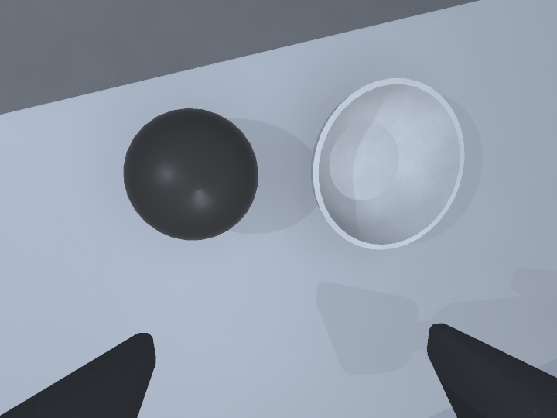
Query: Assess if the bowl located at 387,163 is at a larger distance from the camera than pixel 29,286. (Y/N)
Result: Y
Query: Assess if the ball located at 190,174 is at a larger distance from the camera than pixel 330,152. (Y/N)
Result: N
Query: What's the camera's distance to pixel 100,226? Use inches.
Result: About 7.7 inches.
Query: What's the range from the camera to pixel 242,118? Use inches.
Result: Depth: 8.1 inches.
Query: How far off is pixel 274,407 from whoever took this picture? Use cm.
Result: Somewhere near 25.4 centimeters.
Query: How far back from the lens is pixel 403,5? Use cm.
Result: Close to 21.5 centimeters.
